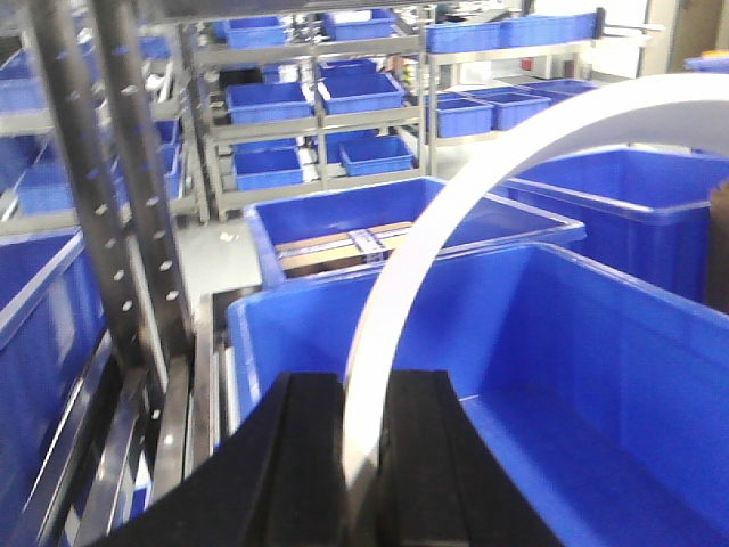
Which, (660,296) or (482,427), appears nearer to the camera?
(660,296)

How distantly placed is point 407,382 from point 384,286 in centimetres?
1.8

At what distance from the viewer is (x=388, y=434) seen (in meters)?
0.090

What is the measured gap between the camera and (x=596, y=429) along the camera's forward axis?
1.678ft

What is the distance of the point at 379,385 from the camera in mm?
101

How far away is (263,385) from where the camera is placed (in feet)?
1.719

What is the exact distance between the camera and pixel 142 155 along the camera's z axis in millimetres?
724

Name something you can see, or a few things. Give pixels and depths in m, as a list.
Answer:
- white PVC pipe (387,308): 0.107 m

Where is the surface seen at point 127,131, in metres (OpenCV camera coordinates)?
(-0.278, -0.151, 0.709)

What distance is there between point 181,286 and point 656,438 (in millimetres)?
603

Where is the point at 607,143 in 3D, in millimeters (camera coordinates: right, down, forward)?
(54, -23, 120)

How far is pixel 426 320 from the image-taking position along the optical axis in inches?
22.43

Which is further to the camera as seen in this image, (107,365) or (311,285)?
(107,365)

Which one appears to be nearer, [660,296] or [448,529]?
[448,529]

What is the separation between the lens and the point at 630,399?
46.3 centimetres

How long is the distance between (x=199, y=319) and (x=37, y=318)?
0.889ft

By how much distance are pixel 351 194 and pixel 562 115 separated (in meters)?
0.888

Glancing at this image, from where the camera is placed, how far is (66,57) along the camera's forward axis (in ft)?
2.169
